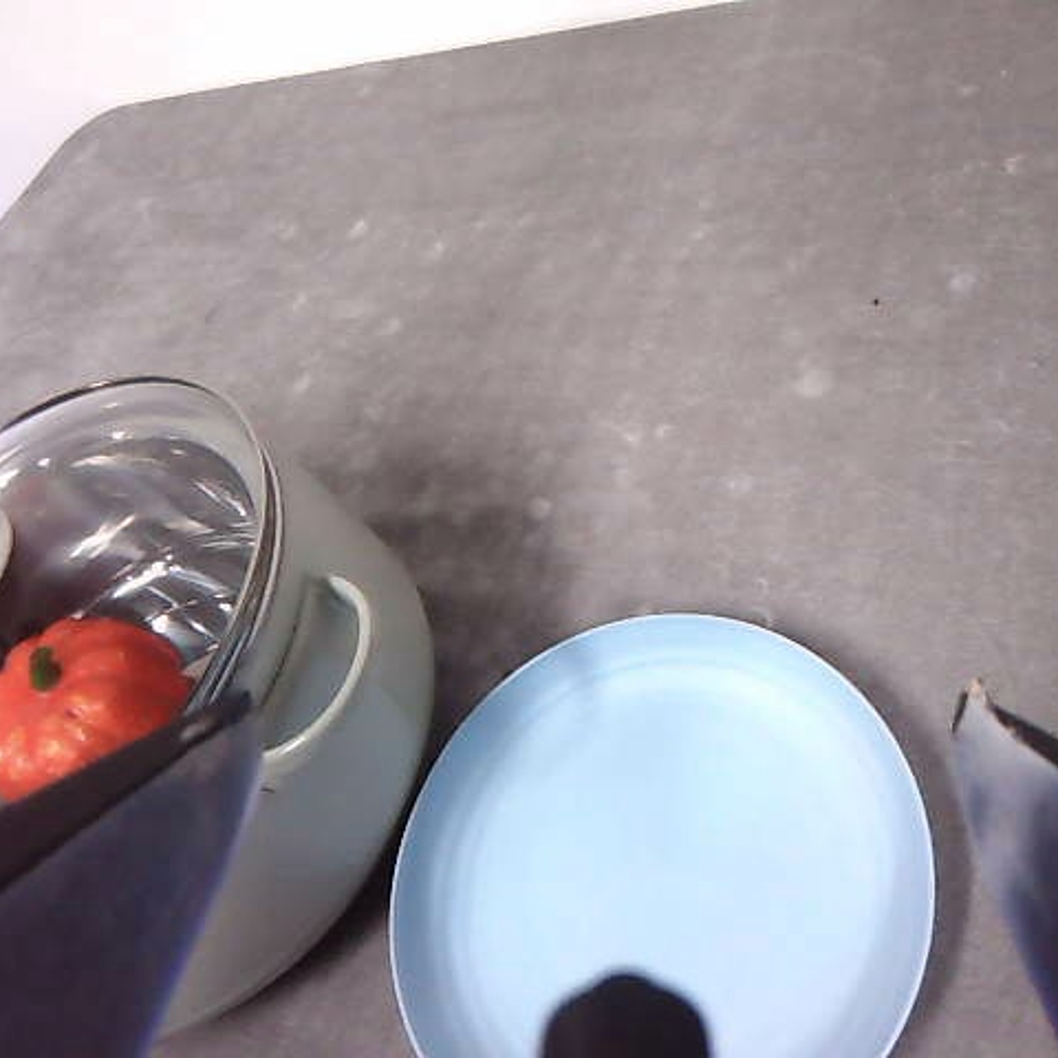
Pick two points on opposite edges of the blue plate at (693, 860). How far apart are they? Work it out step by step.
Physical size ≈ 19.5 cm
Edge pixels: (404, 836), (929, 836)
Apparent size = 929 − 404 = 525 px
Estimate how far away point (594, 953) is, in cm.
36.6
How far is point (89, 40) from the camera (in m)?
0.88
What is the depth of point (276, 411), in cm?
60.4
